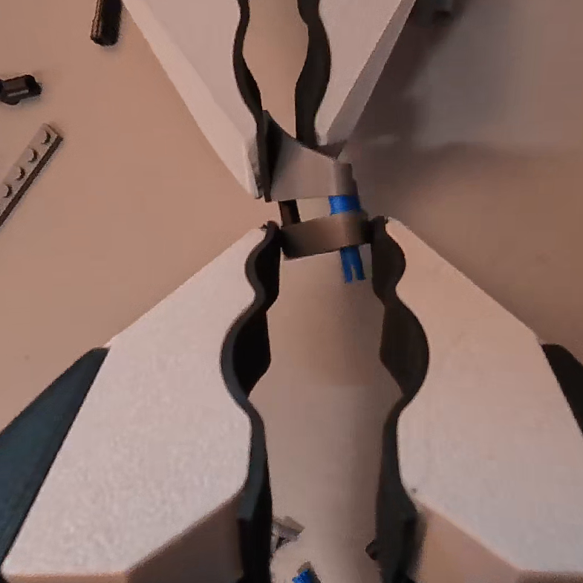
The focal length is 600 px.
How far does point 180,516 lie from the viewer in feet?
0.23

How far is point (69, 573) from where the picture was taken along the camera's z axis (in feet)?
0.21

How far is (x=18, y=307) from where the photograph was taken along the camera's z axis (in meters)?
0.22

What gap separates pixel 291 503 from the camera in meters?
0.19

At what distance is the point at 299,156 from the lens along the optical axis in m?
0.14

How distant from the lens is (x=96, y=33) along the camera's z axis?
8.24 inches
